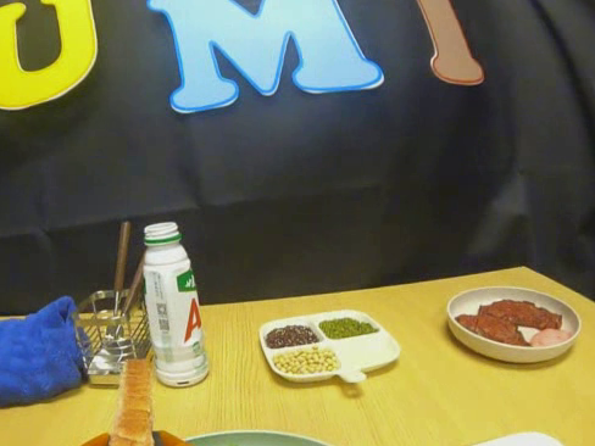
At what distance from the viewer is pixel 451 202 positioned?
70.8 centimetres

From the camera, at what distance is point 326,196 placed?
2.171 feet

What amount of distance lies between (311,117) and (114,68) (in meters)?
0.35

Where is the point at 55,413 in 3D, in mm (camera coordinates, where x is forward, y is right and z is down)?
(317, -241, 233)

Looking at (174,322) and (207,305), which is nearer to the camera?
(174,322)

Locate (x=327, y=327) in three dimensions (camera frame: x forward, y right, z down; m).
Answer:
(0.533, 0.047, 0.158)

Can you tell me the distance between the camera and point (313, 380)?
408 millimetres

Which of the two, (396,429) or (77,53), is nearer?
(396,429)

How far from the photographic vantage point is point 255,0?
0.60m

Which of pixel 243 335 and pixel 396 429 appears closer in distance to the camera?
pixel 396 429

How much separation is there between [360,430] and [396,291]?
0.39 metres

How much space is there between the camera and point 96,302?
0.45 metres

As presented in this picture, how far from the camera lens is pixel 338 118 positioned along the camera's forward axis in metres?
0.64

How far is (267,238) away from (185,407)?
1.182ft

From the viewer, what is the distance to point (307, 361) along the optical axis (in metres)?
0.44

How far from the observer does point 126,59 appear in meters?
0.60

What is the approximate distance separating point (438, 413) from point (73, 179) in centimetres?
67.0

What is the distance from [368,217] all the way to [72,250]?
52.4 cm

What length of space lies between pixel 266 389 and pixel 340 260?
332 mm

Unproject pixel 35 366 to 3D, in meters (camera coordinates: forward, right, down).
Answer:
(0.340, -0.277, 0.180)

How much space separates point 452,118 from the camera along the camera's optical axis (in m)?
0.68
